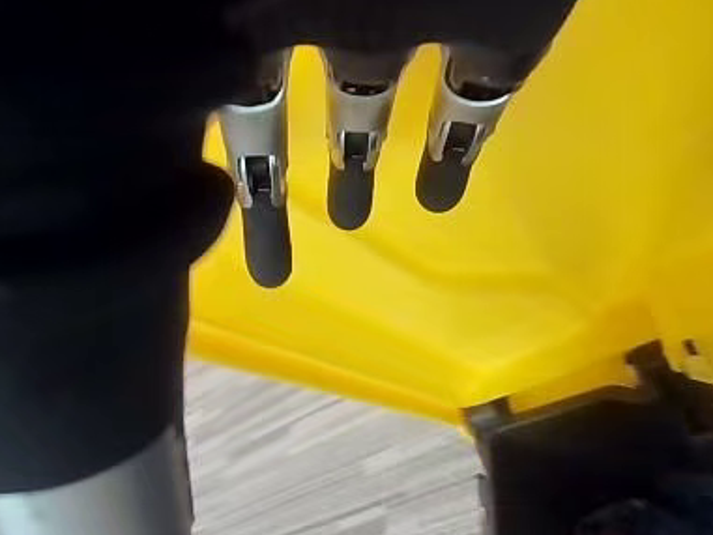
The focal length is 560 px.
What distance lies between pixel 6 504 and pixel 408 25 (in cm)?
7.7

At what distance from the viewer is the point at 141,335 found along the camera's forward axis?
0.214ft

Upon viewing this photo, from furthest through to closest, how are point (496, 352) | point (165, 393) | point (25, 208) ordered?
point (496, 352), point (165, 393), point (25, 208)

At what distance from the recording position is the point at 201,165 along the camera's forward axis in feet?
0.223

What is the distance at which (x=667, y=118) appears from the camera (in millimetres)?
229

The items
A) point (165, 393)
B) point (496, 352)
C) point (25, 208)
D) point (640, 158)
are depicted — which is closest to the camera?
point (25, 208)

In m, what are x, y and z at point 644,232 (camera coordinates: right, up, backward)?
(0.130, 0.015, -0.275)

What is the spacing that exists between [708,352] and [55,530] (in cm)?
31.2

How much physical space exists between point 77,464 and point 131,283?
24 millimetres

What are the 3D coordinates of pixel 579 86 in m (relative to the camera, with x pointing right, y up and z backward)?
(0.084, 0.067, -0.235)

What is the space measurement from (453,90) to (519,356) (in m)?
0.241

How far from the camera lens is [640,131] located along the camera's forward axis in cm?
23.4

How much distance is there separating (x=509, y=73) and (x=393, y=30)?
4.5 centimetres

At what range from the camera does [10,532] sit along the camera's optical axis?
66 millimetres

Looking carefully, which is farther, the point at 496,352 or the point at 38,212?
the point at 496,352

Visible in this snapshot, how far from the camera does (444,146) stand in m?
0.153

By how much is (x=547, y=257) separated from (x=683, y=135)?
77mm

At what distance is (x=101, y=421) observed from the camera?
0.064 metres

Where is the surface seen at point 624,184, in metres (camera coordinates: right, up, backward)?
(0.109, 0.033, -0.250)

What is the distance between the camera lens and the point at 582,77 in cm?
23.4

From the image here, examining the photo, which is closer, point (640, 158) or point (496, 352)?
point (640, 158)

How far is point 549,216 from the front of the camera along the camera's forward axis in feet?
0.878

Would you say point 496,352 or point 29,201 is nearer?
point 29,201
